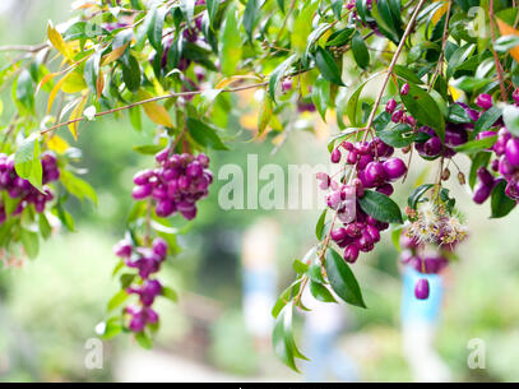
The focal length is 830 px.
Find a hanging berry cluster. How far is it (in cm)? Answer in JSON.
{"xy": [347, 195], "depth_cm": 62.3}
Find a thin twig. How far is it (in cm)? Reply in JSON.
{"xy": [149, 100], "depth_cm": 74.0}
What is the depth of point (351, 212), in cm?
63.6
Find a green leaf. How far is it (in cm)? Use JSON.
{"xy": [230, 44], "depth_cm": 60.2}
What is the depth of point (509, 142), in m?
0.556
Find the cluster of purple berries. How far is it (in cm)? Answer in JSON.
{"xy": [518, 157], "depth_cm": 55.1}
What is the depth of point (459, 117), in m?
0.637
